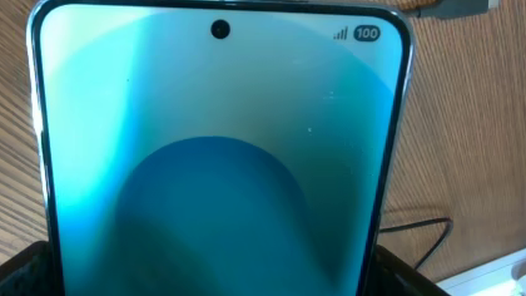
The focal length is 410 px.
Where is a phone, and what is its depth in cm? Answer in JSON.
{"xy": [217, 100], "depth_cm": 7.2}
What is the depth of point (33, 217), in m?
0.267
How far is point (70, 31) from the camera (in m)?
0.068
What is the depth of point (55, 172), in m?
0.078
